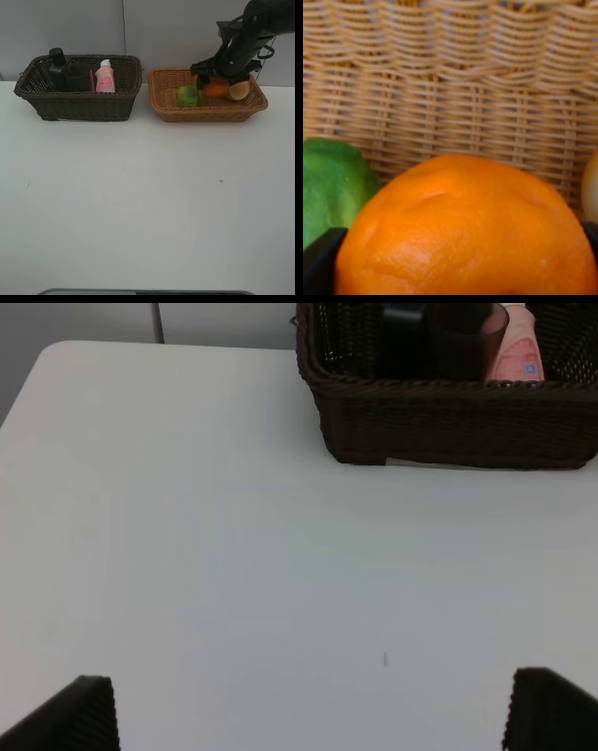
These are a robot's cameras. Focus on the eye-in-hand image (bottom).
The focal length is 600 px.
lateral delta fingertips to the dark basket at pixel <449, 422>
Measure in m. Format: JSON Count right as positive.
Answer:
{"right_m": 0.123}
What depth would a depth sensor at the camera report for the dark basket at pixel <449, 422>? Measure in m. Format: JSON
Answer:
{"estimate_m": 0.486}
